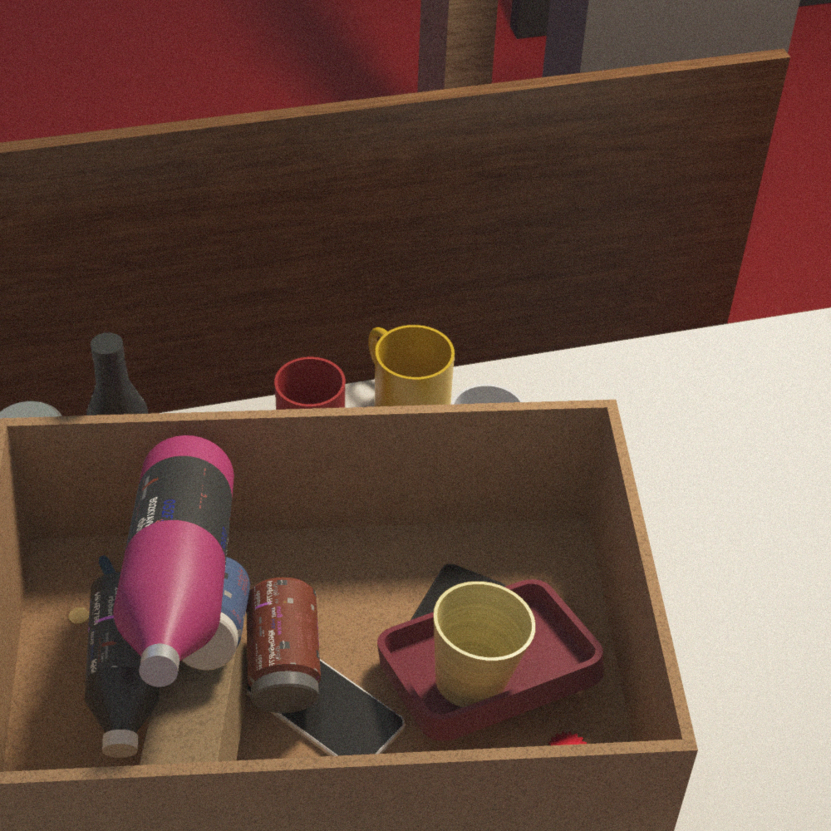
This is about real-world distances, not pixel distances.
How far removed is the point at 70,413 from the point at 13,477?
0.579 metres

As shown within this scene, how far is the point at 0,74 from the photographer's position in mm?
3697

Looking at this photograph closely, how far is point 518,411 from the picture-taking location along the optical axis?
4.982ft

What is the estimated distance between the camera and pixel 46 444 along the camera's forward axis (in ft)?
4.926

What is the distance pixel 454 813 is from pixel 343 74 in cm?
271.4

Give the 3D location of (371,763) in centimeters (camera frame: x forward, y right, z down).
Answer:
(123.5, -3.5, 27.6)

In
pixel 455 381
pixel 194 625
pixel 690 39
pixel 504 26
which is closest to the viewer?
pixel 194 625

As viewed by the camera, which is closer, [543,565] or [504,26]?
[543,565]

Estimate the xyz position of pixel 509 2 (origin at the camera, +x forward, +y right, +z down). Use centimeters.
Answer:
(400.0, 24.3, -106.3)

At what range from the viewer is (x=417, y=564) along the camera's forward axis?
1.592 m

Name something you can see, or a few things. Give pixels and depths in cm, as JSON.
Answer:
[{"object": "bottle", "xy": [115, 675], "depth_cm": 134.6}]

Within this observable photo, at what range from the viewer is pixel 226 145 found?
1838 millimetres

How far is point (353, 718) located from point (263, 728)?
8.5 cm

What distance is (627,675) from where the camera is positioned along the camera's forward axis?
57.72 inches

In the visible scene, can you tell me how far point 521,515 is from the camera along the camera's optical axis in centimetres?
163.1

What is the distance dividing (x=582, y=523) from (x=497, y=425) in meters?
0.178

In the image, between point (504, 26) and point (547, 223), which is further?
point (504, 26)

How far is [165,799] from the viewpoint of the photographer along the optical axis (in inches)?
49.07
